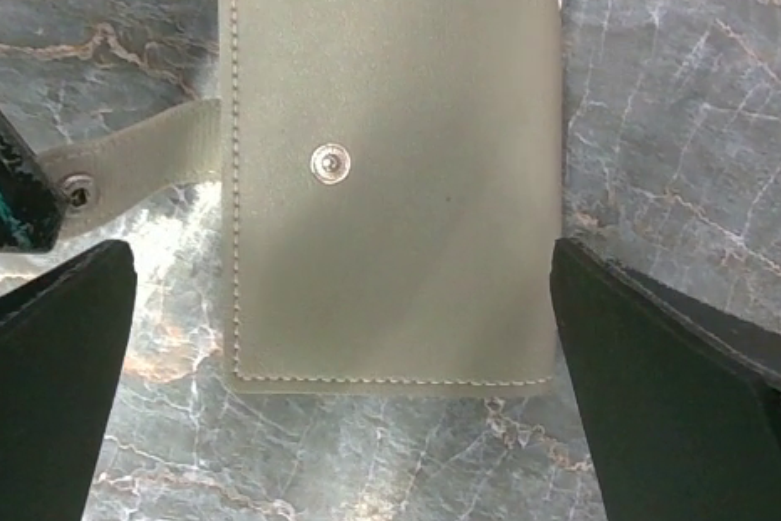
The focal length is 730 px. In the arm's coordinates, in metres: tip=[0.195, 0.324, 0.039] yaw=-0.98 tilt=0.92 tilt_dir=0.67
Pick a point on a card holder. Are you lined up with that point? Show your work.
Card holder: at (379, 136)
Going straight down, the gripper lands at: (353, 246)
Offset right in the image ≈ 0.006 m
Offset up in the image ≈ 0.027 m
Image right, in the arm's axes = (cos(yaw), sin(yaw)) = (cos(-0.98), sin(-0.98)) = (0.557, -0.830)
Image up, in the arm's axes = (-sin(yaw), cos(yaw)) = (0.830, 0.557)
Move = offset right · image right + offset up · image up = 0.006 · (0.557, -0.830) + 0.027 · (0.830, 0.557) = (0.026, 0.010) m
Goal = tip + move = (0.195, 0.324) + (0.026, 0.010) = (0.221, 0.334) m
Distance to move = √(0.026² + 0.010²) = 0.028 m
Lined up (within 0.02 m)? 0.028 ≥ 0.02, so no
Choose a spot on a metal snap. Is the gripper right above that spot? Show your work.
Metal snap: at (329, 161)
Going straight down, the gripper lands at: (353, 246)
Offset right in the image ≈ -0.005 m
Offset up in the image ≈ 0.021 m
Image right, in the arm's axes = (cos(yaw), sin(yaw)) = (cos(-0.98), sin(-0.98)) = (0.557, -0.830)
Image up, in the arm's axes = (-sin(yaw), cos(yaw)) = (0.830, 0.557)
Move = offset right · image right + offset up · image up = -0.005 · (0.557, -0.830) + 0.021 · (0.830, 0.557) = (0.015, 0.016) m
Goal = tip + move = (0.195, 0.324) + (0.015, 0.016) = (0.210, 0.340) m
Distance to move = √(0.015² + 0.016²) = 0.022 m
Lined up (within 0.02 m)? 0.022 ≥ 0.02, so no
